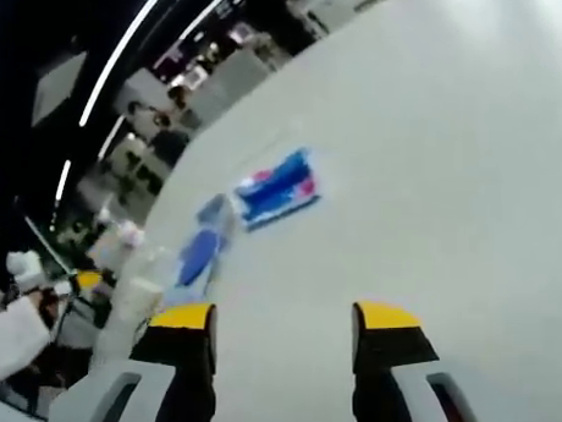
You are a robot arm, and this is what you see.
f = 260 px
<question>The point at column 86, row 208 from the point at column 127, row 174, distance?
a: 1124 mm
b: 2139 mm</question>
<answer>a: 1124 mm</answer>
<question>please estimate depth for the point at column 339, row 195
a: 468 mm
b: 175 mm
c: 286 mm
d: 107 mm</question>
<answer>c: 286 mm</answer>
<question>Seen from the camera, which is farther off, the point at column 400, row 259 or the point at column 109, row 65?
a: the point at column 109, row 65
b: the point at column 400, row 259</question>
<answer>a: the point at column 109, row 65</answer>
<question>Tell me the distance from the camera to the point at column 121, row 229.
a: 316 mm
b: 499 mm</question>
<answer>b: 499 mm</answer>
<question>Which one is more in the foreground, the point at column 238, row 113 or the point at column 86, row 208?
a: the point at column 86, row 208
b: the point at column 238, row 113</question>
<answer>b: the point at column 238, row 113</answer>
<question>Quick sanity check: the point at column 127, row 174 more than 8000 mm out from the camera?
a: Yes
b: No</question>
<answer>b: No</answer>
